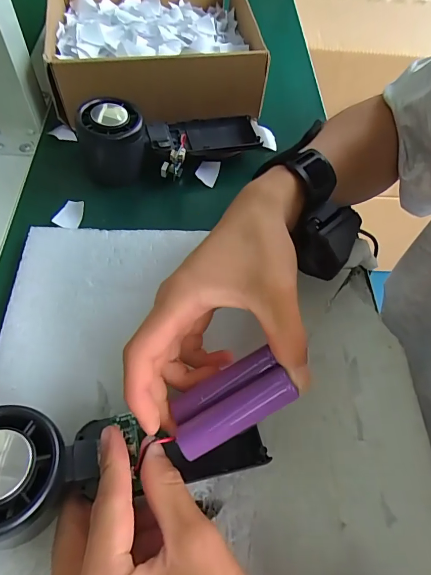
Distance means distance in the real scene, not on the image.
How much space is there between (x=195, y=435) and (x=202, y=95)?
0.31 meters

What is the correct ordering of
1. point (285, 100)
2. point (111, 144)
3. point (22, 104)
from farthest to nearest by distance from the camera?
1. point (285, 100)
2. point (22, 104)
3. point (111, 144)

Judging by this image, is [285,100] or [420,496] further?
[285,100]

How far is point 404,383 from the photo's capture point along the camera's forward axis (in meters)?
0.27

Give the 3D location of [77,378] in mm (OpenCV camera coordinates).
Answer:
(-90, 59, 257)

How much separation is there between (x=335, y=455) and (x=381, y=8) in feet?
3.22

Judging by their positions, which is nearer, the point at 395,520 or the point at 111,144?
the point at 395,520

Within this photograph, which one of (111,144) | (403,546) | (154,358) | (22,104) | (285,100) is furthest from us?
(285,100)

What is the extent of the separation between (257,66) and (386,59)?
442 millimetres

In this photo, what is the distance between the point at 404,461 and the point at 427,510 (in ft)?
0.09

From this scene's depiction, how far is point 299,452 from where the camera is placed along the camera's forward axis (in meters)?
0.24

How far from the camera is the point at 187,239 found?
0.31 metres

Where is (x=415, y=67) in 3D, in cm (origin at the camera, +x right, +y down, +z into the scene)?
(17.5, -19.3, 32.8)

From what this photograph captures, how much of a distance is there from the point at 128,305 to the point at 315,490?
6.70 inches

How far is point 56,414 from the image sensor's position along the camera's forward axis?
0.25 m

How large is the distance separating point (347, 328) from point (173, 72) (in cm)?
26.7

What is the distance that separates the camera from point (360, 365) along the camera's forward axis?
10.75 inches

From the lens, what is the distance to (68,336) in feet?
0.88

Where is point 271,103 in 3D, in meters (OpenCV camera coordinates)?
(0.060, -0.197, 0.405)

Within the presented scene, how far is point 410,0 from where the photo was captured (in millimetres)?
833

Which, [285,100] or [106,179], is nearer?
[106,179]

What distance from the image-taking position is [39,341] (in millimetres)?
264

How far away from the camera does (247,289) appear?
0.664 ft
